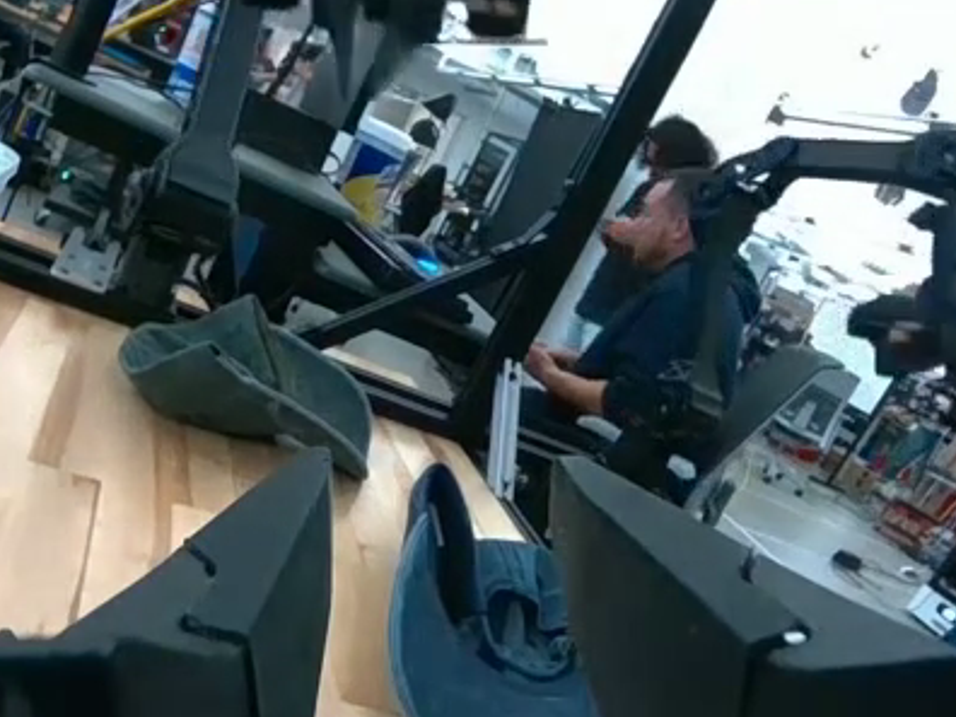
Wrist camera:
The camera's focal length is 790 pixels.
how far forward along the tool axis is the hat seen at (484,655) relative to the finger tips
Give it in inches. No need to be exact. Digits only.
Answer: 11
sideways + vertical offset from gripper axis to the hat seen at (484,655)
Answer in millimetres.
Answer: right by 49, then down by 266
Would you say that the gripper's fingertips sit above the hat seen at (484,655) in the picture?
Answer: yes
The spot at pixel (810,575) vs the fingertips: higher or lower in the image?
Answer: lower
